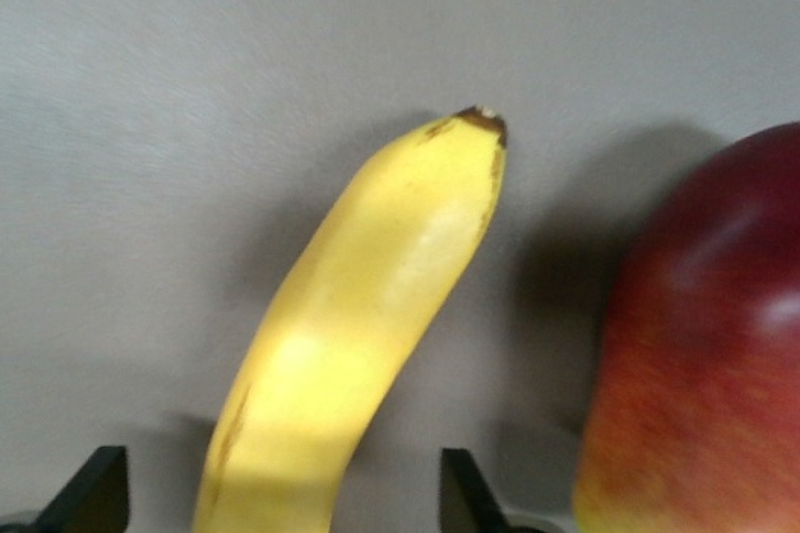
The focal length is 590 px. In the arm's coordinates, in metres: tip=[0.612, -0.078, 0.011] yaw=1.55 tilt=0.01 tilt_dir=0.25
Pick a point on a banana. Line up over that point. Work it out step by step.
Banana: at (346, 336)
Going straight down, the gripper lands at: (283, 487)
Error right in the image ≈ 0.017 m
Error up in the image ≈ 0.047 m
Image right, in the arm's axes = (cos(yaw), sin(yaw)) = (cos(1.55), sin(1.55)) = (0.021, 1.000)
Image up, in the arm's axes = (-sin(yaw), cos(yaw)) = (-1.000, 0.021)
Move = error right × image right + error up × image up = 0.017 × (0.021, 1.000) + 0.047 × (-1.000, 0.021) = (-0.047, 0.018) m
Target = tip + move = (0.612, -0.078) + (-0.047, 0.018) = (0.565, -0.060) m
Length of the move = √((-0.047)² + 0.018²) = 0.050 m
Lined up already (within 0.02 m)? 0.050 ≥ 0.02, so no
